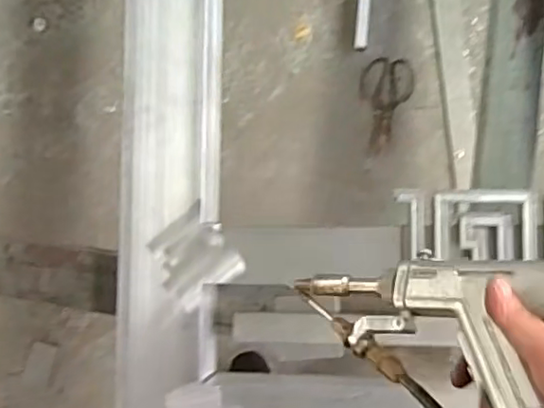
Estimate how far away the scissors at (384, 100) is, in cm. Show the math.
Edge pixels: (378, 57), (377, 153)
Physical size across the line of sight ≈ 19.1 cm
Size in pixels = √((378 - 377)² + (153 - 57)²) = 96 px
Focal length ≈ 610 px
Distance = focal length × physical size / size in pixels = 610 × 19.1 / 96 = 121.4 cm
